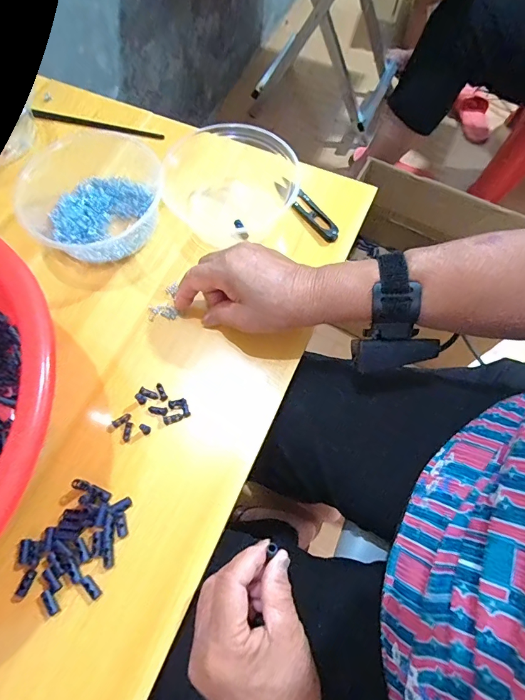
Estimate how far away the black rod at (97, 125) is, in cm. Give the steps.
Edge pixels: (31, 113), (164, 136)
Physical size ≈ 16.4 cm
Size in pixels = √((164 − 31)² + (136 − 113)²) = 135 px
Focal length ≈ 410 px
Distance from the camera = focal length × physical size ÷ size in pixels = 410 × 16.4 ÷ 135 = 49.8 cm
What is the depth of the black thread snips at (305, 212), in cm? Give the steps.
Edge pixels: (280, 182), (335, 241)
Physical size ≈ 8.9 cm
Size in pixels = √((335 − 280)² + (241 − 182)²) = 81 px
Distance from the camera = focal length × physical size ÷ size in pixels = 410 × 8.9 ÷ 81 = 45.0 cm
